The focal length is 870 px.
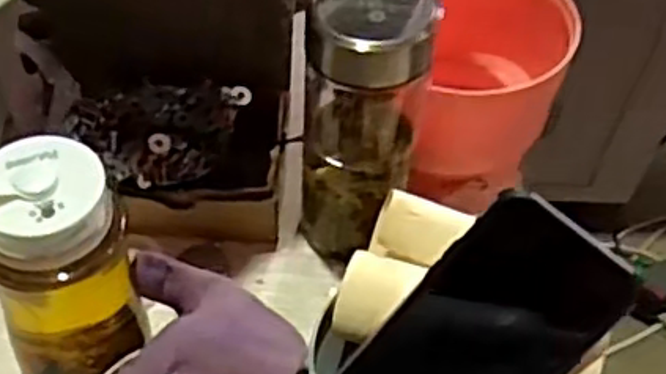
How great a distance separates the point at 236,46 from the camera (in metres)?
0.607

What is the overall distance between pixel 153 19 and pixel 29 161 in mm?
217

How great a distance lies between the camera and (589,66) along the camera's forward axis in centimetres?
124.1

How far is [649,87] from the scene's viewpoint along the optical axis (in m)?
1.286

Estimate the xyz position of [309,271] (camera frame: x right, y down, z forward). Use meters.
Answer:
(-0.017, 0.059, 0.618)

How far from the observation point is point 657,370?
1.378 m

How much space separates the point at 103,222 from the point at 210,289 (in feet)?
0.368

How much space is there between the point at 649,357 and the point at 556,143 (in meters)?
0.353

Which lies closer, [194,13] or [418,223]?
[418,223]

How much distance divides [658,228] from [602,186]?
166mm

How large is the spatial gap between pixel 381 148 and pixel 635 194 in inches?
42.62

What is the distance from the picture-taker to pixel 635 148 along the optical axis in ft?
4.496

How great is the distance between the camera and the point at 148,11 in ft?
1.978

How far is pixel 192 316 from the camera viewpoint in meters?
0.496

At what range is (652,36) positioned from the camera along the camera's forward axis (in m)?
1.209

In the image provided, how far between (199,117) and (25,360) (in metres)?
0.202

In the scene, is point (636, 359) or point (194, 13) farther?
point (636, 359)

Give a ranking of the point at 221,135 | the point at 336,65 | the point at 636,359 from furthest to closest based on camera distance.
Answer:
the point at 636,359 → the point at 221,135 → the point at 336,65

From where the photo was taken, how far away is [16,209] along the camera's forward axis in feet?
1.309

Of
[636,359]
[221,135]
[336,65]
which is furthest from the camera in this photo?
[636,359]

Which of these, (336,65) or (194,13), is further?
(194,13)

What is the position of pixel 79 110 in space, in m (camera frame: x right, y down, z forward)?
(-0.171, -0.052, 0.577)

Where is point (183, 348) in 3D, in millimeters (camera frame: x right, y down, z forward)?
(-83, 89, 475)
